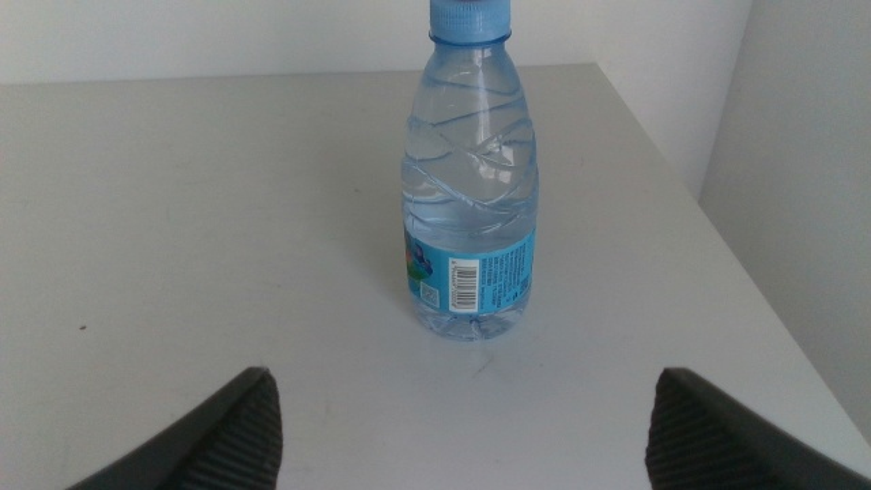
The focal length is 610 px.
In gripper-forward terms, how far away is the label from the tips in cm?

16.3 cm

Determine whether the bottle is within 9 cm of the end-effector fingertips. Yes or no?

no

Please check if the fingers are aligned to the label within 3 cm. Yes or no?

no

